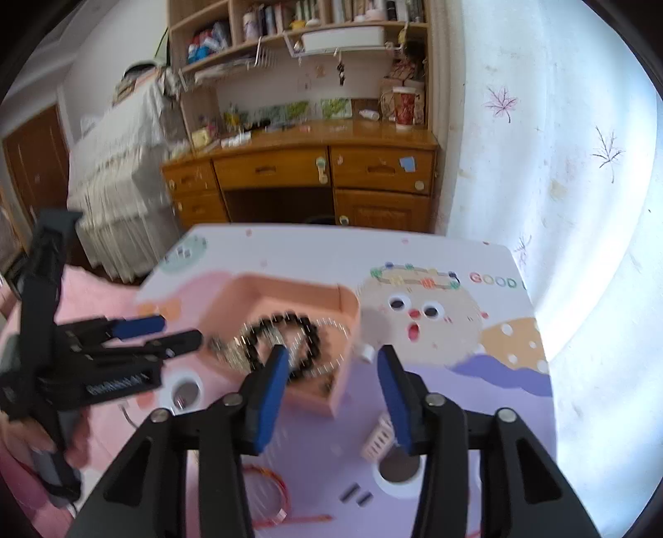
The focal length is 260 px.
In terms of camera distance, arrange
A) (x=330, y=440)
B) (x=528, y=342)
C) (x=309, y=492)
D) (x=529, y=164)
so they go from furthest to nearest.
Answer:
1. (x=529, y=164)
2. (x=528, y=342)
3. (x=330, y=440)
4. (x=309, y=492)

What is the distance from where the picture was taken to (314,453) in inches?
7.86

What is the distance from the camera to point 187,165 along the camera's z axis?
879mm

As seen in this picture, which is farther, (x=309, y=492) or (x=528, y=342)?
(x=528, y=342)

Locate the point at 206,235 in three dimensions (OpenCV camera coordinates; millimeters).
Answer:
(-269, -107, 489)

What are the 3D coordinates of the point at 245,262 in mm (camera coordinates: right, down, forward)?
(-146, -37, 407)

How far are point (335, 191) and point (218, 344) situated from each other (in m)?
0.71

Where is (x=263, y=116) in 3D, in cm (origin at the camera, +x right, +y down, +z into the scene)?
(-38.6, -93.7, 114.8)

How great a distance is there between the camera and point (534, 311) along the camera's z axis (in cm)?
28.1

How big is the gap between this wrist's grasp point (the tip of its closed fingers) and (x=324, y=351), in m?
0.15

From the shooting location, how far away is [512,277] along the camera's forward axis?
32.8cm

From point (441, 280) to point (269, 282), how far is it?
23.7cm

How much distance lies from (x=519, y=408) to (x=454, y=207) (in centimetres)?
39.7

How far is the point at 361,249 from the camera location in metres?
0.40

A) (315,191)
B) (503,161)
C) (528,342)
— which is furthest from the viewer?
(315,191)

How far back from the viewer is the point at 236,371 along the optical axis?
0.22 m

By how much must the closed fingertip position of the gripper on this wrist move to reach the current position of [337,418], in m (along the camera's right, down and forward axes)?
(0.003, 0.094, 0.094)

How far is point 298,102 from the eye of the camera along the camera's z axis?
1066 millimetres

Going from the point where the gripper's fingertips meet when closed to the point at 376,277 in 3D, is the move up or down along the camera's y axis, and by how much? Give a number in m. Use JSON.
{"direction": "up", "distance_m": 0.047}

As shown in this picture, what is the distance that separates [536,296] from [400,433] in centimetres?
34.8

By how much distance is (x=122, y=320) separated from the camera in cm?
16.4

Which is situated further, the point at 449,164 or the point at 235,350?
the point at 449,164

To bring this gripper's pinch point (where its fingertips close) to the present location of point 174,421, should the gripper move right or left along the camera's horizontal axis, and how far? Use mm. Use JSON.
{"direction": "left", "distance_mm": 50}

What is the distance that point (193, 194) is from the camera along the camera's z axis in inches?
38.91

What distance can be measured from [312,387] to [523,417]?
9.35 inches

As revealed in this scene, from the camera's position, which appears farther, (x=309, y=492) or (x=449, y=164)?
(x=449, y=164)

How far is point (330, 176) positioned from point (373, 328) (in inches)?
26.28
